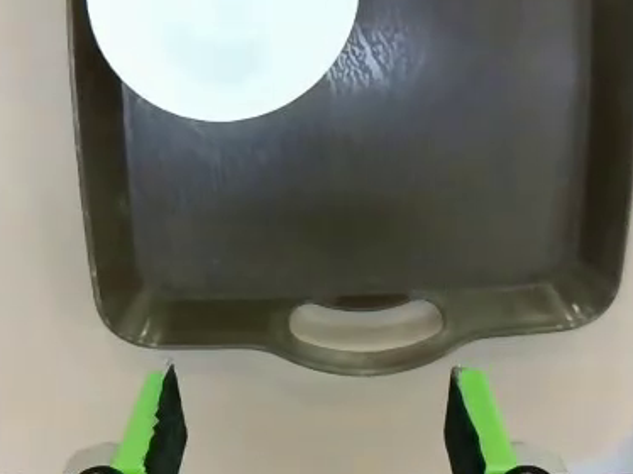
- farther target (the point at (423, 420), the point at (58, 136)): The point at (423, 420)
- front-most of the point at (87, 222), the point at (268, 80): The point at (268, 80)
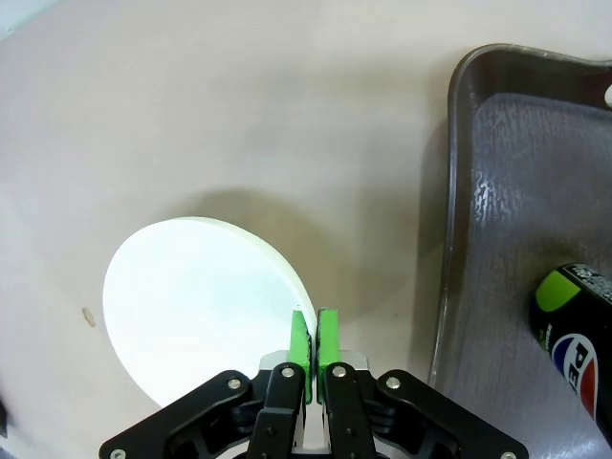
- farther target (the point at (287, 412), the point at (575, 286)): The point at (575, 286)
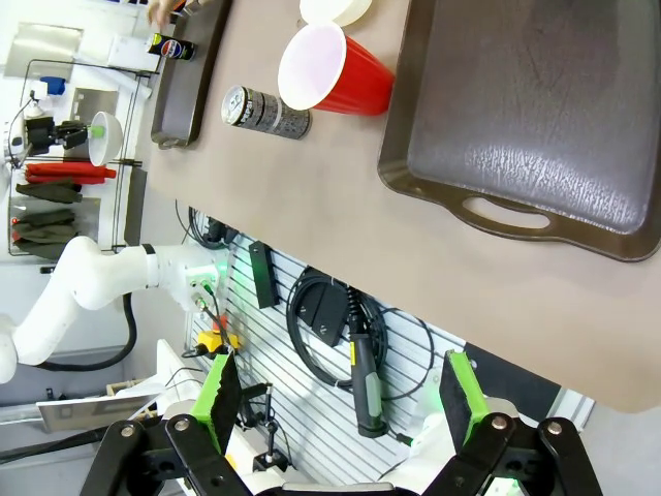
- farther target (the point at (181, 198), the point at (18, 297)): The point at (18, 297)
